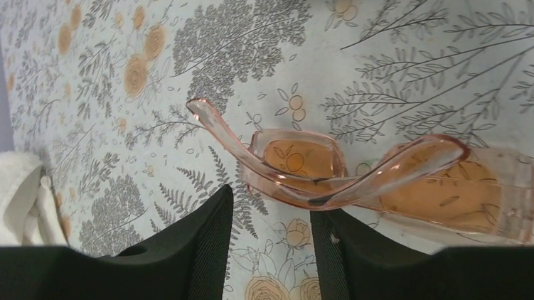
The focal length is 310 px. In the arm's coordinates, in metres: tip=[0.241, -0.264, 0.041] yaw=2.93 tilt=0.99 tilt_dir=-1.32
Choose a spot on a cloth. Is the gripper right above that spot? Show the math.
Cloth: at (16, 221)
Where the gripper would land: (311, 184)
Offset right in the picture ≈ -0.401 m
Offset up in the picture ≈ -0.073 m
Picture right, in the arm's axes = (cos(yaw), sin(yaw)) = (cos(2.93), sin(2.93)) = (-0.978, 0.210)
Picture up, in the arm's axes = (-sin(yaw), cos(yaw)) = (-0.210, -0.978)
Move = offset right × picture right + offset up × picture up = -0.401 × (-0.978, 0.210) + (-0.073) × (-0.210, -0.978) = (0.408, -0.013) m
New position = tip + move = (0.241, -0.264) + (0.408, -0.013) = (0.649, -0.277) m
Distance to move = √(0.408² + (-0.013)²) = 0.408 m
Lined up (within 0.02 m)? 0.408 ≥ 0.02, so no
